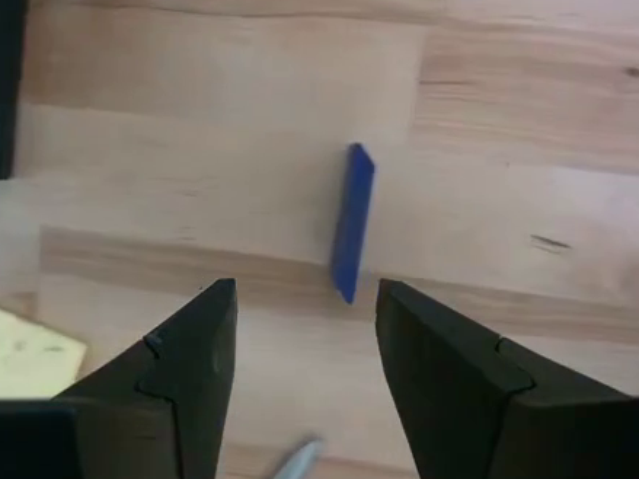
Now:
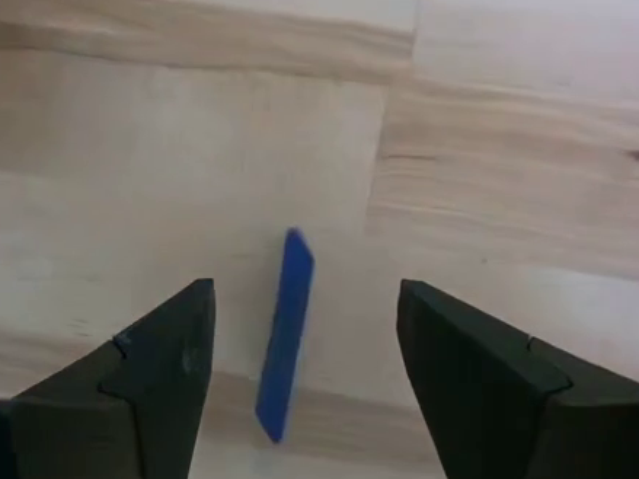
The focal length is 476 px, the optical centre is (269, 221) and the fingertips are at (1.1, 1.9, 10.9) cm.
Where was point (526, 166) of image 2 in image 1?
[541, 85]
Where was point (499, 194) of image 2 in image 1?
[519, 109]
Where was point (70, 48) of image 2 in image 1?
[159, 5]
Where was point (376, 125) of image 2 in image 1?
[417, 58]
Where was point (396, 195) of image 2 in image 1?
[434, 114]
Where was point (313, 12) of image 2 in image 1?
out of view
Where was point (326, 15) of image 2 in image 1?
out of view
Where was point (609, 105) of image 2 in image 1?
[612, 32]
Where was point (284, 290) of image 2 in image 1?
[349, 192]
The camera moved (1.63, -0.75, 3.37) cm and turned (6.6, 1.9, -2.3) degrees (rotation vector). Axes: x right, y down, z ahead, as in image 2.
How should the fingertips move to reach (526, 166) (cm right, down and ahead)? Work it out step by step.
In image 1: (541, 85)
Lens distortion: small, but there's too little parallax to triangulate reliably
Depth ≈ 12.0 cm
Right of the camera = (x − centre x) × depth ÷ focal length = (526 − 269) × 12.0 ÷ 476 = 6.5 cm
Down from the camera = (y − centre y) × depth ÷ focal length = (166 − 221) × 12.0 ÷ 476 = -1.4 cm
Offset = (right, down, depth) − fingertips = (6.5, -1.4, 12.0) − (1.1, 1.9, 10.9) = (5.4, -3.3, 1.1) cm
Would closing now pinch that exact spot? no
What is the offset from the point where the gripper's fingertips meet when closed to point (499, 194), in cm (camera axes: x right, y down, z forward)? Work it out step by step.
In image 1: (519, 109)
Lens distortion: small
Corrected for the turn = (519, 109) rotated by (-6.6, -1.9, 2.3) degrees = (498, 176)
Disparity in y = 176 − 194 = -18 px
Pixels from centre = 176 − 221 = -45 px
Depth = (focal length × move down − pixels from centre × move ahead) ÷ disparity = (476 × (-0.75) − (-45) × 3.37) ÷ (-18) = (-357 − (-151.65)) ÷ (-18) = -205.35 ÷ (-18) = 11.4 cm
Right of the camera = (x − centre x) × depth ÷ focal length = (499 − 269) × 11.4 ÷ 476 = 5.5 cm
Down from the camera = (y − centre y) × depth ÷ focal length = (194 − 221) × 11.4 ÷ 476 = -0.6 cm
Offset = (right, down, depth) − fingertips = (5.5, -0.6, 11.4) − (1.1, 1.9, 10.9) = (4.4, -2.5, 0.5) cm
Would closing now pinch that exact spot? no
